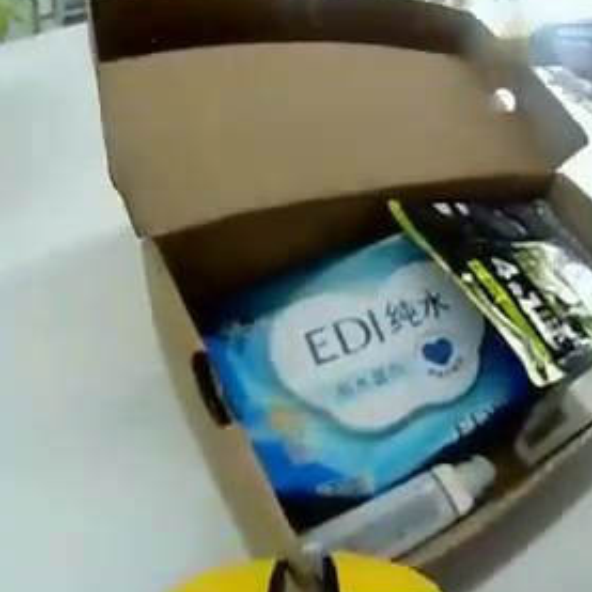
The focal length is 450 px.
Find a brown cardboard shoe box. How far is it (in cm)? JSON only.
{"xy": [272, 110], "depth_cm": 21.3}
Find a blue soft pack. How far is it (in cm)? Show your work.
Location: (357, 366)
Edge pixels: (310, 269), (420, 467)
Size in pixels = √((420 − 310)² + (467 − 269)²) = 227 px
Physical size ≈ 11.2 cm
Depth = focal length × physical size ÷ size in pixels = 450 × 11.2 ÷ 227 = 22.2 cm
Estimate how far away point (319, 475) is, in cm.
19.0
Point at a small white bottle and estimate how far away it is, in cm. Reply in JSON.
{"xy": [404, 516], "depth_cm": 18.3}
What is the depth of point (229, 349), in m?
0.217
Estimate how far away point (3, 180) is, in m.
0.325
